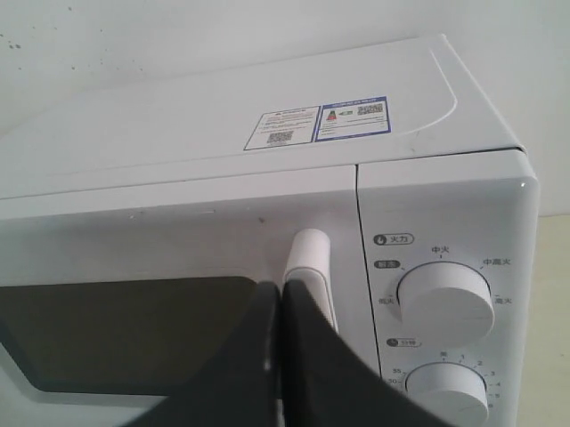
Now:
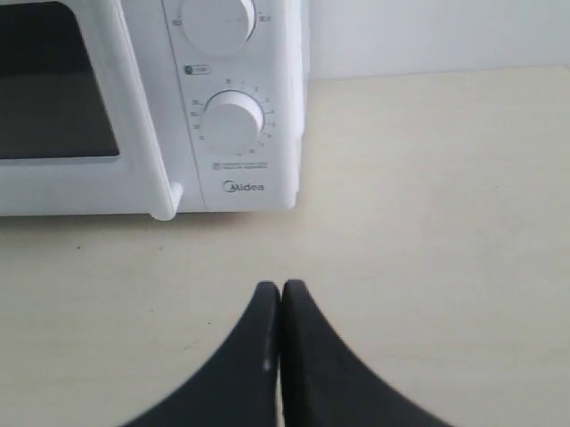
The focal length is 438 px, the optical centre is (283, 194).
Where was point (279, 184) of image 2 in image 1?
out of view
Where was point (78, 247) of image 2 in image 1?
out of view
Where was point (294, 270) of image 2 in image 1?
out of view
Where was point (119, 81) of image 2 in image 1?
hidden
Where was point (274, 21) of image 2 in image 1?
[515, 303]
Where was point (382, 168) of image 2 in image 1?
out of view
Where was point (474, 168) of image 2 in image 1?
out of view
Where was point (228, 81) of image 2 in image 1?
[443, 354]
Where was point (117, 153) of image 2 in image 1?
hidden
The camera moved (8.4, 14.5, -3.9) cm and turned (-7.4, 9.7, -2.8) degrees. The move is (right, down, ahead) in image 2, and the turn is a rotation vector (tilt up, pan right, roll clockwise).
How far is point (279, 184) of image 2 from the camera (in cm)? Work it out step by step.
Same point in image 1: out of view, so can't triangulate
Depth ~ 37.3 cm
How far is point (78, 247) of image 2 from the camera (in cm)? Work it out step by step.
Same point in image 1: out of view, so can't triangulate
Depth ~ 40.4 cm
